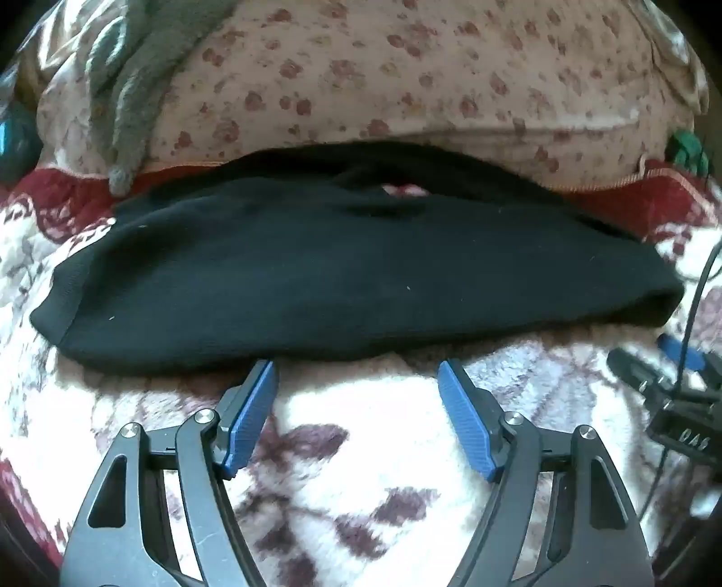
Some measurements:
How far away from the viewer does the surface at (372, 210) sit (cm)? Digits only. 18.3
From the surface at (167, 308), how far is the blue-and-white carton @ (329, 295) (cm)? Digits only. not visible
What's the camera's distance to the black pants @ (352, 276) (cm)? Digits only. 14.5
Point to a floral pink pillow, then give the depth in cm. (406, 81), 24.7 centimeters
